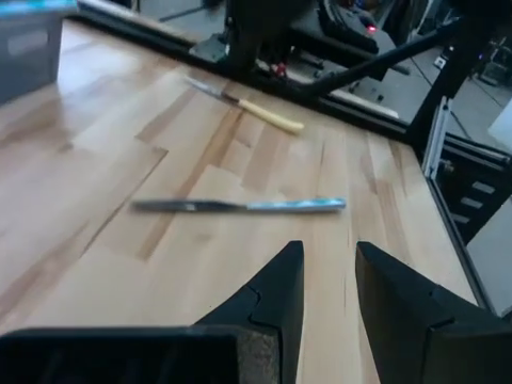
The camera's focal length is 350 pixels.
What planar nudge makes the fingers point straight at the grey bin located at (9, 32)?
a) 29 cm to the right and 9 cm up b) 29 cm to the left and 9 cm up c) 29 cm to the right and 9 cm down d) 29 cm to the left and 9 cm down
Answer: b)
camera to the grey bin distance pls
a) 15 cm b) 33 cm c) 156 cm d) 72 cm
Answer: b)
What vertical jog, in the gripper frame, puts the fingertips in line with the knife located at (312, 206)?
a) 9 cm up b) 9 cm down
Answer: b)
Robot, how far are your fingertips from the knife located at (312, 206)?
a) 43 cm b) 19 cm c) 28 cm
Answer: c)
